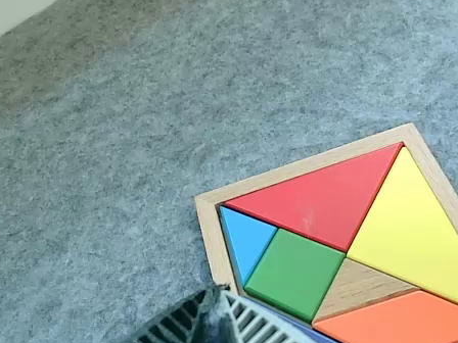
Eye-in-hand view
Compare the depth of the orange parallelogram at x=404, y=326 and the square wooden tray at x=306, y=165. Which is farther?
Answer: square wooden tray
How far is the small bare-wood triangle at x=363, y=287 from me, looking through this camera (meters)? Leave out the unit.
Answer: 0.201
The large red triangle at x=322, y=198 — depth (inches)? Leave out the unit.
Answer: 9.0
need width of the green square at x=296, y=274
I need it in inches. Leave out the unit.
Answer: 1.3
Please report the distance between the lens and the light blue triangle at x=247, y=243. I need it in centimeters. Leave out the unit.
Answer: 22.5
